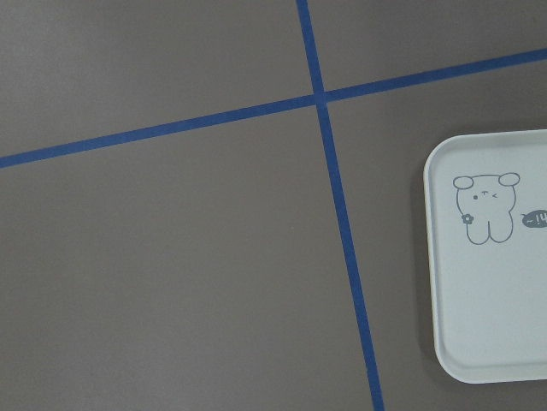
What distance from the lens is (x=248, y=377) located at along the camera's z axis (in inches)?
14.60

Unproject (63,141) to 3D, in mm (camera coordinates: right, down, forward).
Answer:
(-198, -62, 373)

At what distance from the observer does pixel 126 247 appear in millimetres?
373

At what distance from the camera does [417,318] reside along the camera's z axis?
36.6 centimetres

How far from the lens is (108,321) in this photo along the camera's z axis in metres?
0.374

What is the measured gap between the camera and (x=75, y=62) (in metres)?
0.372

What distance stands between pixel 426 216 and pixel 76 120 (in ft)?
1.096

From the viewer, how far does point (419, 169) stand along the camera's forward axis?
36.4 cm

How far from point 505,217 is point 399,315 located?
13.1 cm

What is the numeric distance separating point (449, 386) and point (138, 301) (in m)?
0.299

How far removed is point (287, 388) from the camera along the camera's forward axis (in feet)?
1.213

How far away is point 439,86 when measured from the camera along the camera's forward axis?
363 millimetres

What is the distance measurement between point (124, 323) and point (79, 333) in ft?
0.147

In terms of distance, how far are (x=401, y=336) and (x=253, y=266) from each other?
0.150m

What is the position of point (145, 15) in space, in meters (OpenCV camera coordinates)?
(-0.119, -0.179, 0.370)

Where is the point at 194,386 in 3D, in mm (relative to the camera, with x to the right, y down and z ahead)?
(-75, 167, 372)

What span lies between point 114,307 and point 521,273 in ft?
1.236

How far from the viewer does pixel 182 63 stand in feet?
1.211
